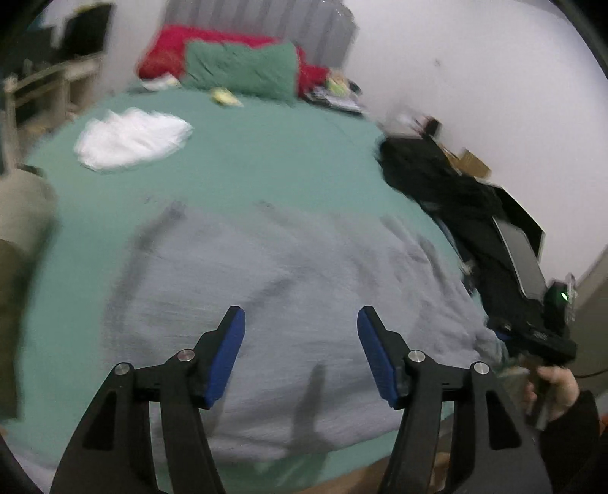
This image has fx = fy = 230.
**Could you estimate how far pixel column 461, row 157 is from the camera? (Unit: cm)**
That's 150.5 cm.

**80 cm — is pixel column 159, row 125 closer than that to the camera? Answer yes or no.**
yes

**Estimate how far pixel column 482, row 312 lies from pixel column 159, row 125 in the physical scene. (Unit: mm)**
About 813 mm apart.

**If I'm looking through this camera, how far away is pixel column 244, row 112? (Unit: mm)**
722 mm or so.

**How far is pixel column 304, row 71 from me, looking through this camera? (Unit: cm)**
106.0 cm.

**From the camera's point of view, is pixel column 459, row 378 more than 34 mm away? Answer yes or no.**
yes

